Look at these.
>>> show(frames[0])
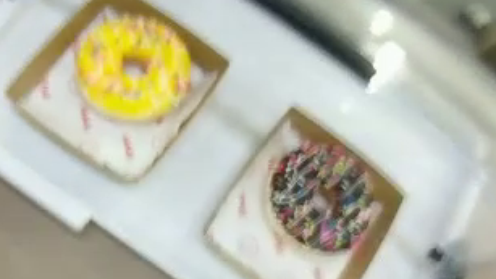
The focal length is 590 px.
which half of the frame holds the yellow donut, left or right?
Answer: left
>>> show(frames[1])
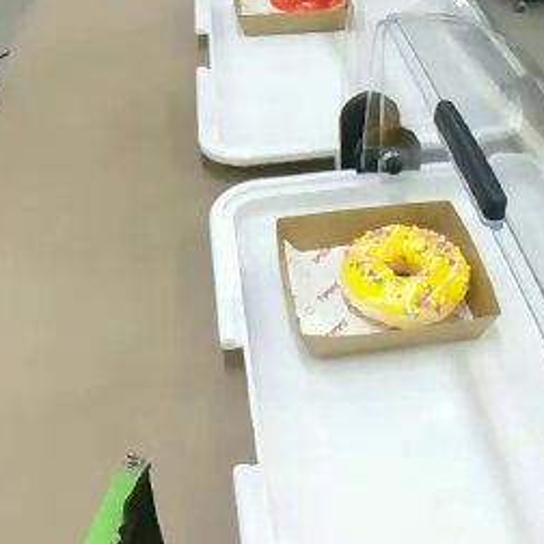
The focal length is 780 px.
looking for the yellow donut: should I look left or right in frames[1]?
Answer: right
